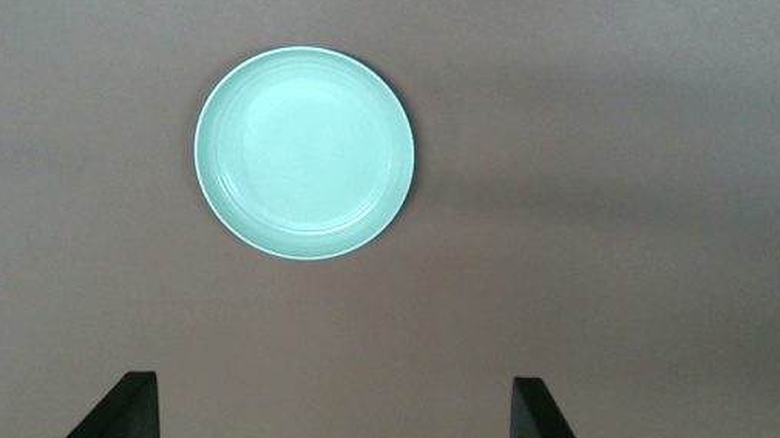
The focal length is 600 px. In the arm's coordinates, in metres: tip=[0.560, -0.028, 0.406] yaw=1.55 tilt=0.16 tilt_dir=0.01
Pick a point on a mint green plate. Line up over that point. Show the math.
Mint green plate: pixel (301, 139)
Spot straight below the gripper: (360, 141)
Error right in the picture ≈ -0.054 m
Error up in the picture ≈ 0.003 m
Picture right, in the arm's axes = (cos(yaw), sin(yaw)) = (cos(1.55), sin(1.55)) = (0.021, 1.000)
Picture up, in the arm's axes = (-sin(yaw), cos(yaw)) = (-1.000, 0.021)
Move = error right · picture right + error up · picture up = -0.054 · (0.021, 1.000) + 0.003 · (-1.000, 0.021) = (-0.004, -0.054) m
Goal = tip + move = (0.560, -0.028) + (-0.004, -0.054) = (0.556, -0.082) m
Distance to move = √((-0.004)² + (-0.054)²) = 0.054 m
Lined up already (within 0.02 m)? 0.054 ≥ 0.02, so no
